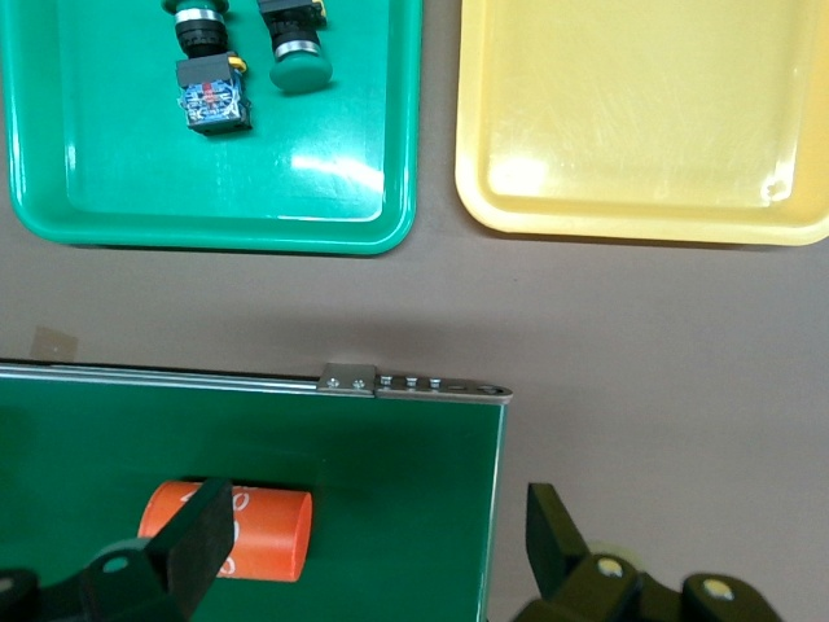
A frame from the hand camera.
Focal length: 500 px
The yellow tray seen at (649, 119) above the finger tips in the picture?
Yes.
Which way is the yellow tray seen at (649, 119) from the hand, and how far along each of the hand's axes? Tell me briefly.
0.171 meters right, 0.170 meters up and 0.195 meters forward.
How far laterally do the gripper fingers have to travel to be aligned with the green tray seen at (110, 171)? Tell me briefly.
0.193 meters left, more or less.
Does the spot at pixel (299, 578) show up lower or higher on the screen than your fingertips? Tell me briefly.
In the image, the spot at pixel (299, 578) appears lower than the fingertips.
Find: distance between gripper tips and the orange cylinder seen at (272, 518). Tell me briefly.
My estimate: 0.140 meters.
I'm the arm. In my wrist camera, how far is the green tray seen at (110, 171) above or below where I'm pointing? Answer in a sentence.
It's 0.134 meters up.
